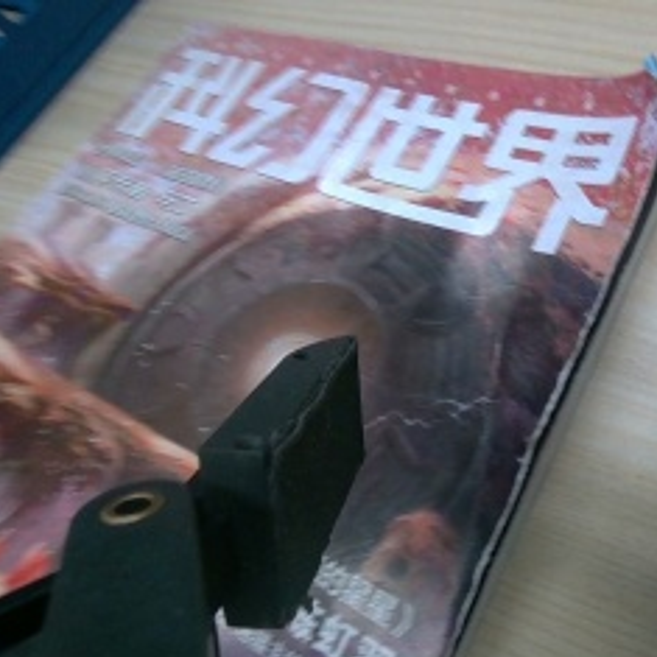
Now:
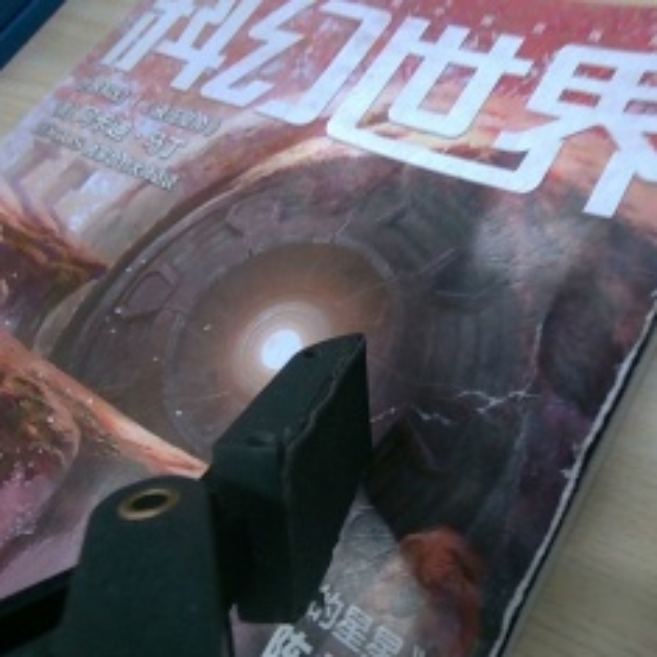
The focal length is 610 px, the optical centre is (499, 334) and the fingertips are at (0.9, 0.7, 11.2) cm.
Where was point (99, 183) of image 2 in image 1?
[122, 237]
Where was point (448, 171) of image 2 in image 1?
[421, 219]
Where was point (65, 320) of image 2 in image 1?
[100, 355]
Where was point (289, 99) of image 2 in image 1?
[285, 161]
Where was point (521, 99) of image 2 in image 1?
[480, 157]
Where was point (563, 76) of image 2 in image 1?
[513, 137]
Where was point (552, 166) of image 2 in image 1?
[506, 213]
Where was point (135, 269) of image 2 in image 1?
[160, 311]
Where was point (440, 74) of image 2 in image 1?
[412, 136]
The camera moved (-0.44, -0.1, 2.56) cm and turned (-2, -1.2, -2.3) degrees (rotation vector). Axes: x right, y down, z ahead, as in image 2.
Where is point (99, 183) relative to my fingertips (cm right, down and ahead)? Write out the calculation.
In image 1: (122, 237)
Lens distortion: small
Without the rotation = (122, 237) rotated by (2, 1.2, 2.3) degrees = (142, 202)
Shift in x = 142 - 99 = 43 px
Pixels from centre = 142 - 499 = -357 px
Depth = (focal length × move right - pixels from centre × move ahead) / shift = (610 × (-0.44) - (-357) × 2.56) / 43 = (-268.4 - (-913.92)) / 43 = 645.52 / 43 = 15.0 cm
Right of the camera = (x - centre x) × depth / focal length = (99 - 499) × 15.0 / 610 = -9.8 cm
Down from the camera = (y - centre y) × depth / focal length = (183 - 334) × 15.0 / 610 = -3.7 cm
Offset = (right, down, depth) - fingertips = (-9.8, -3.7, 15.0) - (0.9, 0.7, 11.2) = (-10.7, -4.4, 3.8) cm
Between the fingers? no
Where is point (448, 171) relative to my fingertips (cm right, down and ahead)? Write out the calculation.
In image 1: (421, 219)
Lens distortion: small
Without the rotation = (421, 219) rotated by (2, 1.2, 2.3) degrees = (439, 194)
Shift in y = 194 - 171 = 23 px
Pixels from centre = 194 - 334 = -140 px
Depth = (focal length × move down - pixels from centre × move ahead) / shift = (610 × (-0.1) - (-140) × 2.56) / 23 = (-61 - (-358.4)) / 23 = 297.4 / 23 = 12.9 cm
Right of the camera = (x - centre x) × depth / focal length = (448 - 499) × 12.9 / 610 = -1.1 cm
Down from the camera = (y - centre y) × depth / focal length = (171 - 334) × 12.9 / 610 = -3.4 cm
Offset = (right, down, depth) - fingertips = (-1.1, -3.4, 12.9) - (0.9, 0.7, 11.2) = (-2.0, -4.1, 1.7) cm
Between the fingers? no
